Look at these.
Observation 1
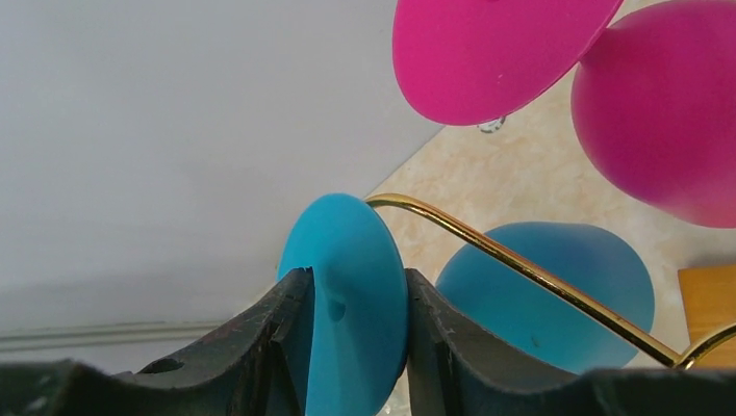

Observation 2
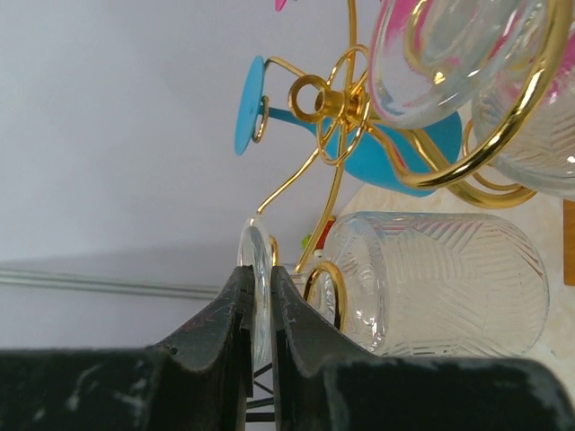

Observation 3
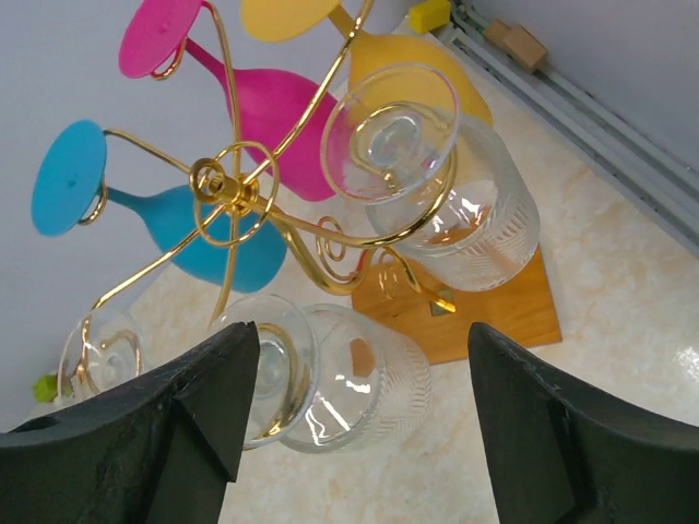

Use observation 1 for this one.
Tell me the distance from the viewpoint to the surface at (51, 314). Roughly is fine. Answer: 76 cm
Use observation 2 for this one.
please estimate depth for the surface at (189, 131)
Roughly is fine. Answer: 65 cm
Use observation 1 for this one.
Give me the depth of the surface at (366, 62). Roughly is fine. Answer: 46 cm
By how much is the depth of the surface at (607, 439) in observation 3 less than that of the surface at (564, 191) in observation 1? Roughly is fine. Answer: 38 cm
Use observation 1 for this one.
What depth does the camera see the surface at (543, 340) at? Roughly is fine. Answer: 18 cm
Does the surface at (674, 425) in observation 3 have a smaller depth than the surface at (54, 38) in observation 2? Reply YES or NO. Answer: YES
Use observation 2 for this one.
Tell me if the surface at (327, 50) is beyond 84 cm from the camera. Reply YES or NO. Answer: NO
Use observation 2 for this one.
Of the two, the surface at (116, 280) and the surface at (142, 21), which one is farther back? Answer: the surface at (116, 280)
